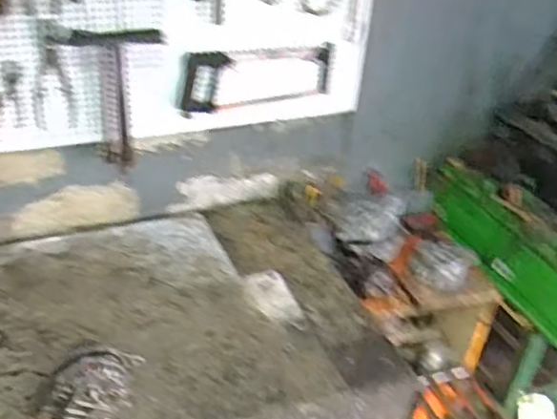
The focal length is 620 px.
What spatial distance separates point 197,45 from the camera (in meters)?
1.438

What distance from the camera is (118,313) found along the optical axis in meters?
1.350

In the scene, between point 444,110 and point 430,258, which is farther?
point 444,110

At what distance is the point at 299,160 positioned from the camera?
1821 mm

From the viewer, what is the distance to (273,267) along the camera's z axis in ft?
5.037

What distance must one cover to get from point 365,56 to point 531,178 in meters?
0.607

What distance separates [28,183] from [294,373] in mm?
799

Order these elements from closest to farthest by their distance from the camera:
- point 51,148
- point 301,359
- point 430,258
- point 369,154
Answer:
point 301,359
point 51,148
point 430,258
point 369,154

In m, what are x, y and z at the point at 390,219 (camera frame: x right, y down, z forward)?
(0.297, 0.028, 1.650)

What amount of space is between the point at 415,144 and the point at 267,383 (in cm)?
97.5

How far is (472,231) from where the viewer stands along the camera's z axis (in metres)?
1.895

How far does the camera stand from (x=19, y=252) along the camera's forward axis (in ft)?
4.903

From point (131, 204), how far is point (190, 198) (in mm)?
167

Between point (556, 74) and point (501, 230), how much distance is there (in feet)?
1.599

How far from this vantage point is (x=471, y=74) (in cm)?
184.4

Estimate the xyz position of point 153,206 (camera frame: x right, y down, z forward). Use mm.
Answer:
(-344, -8, 1693)

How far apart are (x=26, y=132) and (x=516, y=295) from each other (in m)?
1.352

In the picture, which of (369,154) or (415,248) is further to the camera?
(369,154)

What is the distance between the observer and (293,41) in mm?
1534

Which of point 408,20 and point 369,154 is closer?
point 408,20

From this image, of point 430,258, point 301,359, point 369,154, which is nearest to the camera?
point 301,359

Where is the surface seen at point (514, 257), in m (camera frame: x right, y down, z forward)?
(0.656, 0.133, 1.736)

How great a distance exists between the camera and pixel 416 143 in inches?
75.03
